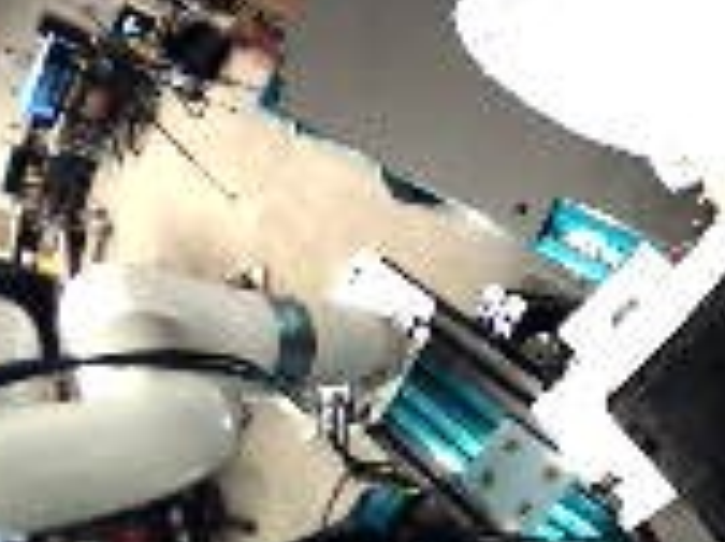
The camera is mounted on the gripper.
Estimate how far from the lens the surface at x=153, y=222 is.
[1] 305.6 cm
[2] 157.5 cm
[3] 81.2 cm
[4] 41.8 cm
1
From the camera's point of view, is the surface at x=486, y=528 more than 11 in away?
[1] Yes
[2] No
1
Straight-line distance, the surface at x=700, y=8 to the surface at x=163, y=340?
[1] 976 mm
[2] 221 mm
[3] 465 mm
3
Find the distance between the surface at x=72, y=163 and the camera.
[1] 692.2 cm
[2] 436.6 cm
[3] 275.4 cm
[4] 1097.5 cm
2
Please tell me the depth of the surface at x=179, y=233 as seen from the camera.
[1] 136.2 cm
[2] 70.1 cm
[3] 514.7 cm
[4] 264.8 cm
4
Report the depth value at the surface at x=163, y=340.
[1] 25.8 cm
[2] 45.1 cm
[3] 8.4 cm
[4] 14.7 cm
1
